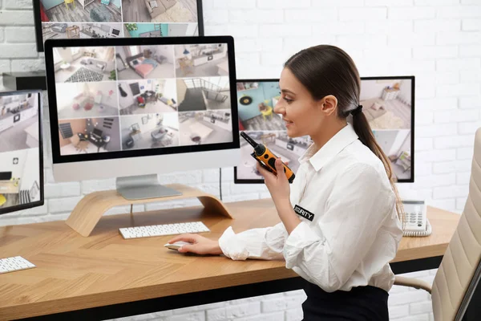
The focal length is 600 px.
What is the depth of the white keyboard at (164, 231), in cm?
184.4
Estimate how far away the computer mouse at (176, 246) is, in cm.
164.4
